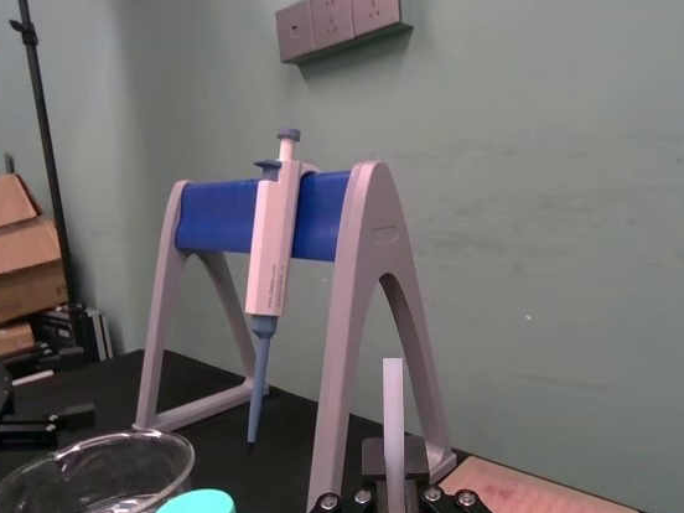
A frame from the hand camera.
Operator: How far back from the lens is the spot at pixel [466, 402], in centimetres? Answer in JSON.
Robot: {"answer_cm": 76.5}
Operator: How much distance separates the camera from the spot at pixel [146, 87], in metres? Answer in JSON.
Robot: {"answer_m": 1.257}
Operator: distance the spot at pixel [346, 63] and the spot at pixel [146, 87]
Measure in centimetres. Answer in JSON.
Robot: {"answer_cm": 66.6}
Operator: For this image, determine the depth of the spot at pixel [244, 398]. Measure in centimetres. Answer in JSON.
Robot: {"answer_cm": 60.5}
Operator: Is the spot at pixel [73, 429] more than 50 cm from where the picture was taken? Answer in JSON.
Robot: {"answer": false}
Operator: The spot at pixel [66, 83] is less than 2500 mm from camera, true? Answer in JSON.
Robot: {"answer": true}
